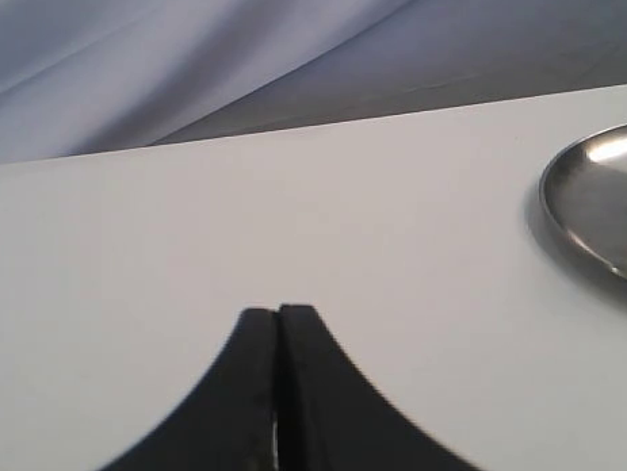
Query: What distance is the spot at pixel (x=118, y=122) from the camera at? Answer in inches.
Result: 44.9 inches.
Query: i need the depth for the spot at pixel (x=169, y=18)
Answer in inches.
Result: 40.6 inches.
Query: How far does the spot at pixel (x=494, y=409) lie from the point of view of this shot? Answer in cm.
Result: 34.9 centimetres.
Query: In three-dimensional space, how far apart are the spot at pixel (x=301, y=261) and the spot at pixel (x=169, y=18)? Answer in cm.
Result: 69.5 centimetres.
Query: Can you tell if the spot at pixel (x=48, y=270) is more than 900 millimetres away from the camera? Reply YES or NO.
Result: NO.
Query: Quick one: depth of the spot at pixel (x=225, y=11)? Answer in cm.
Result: 102.4 centimetres.
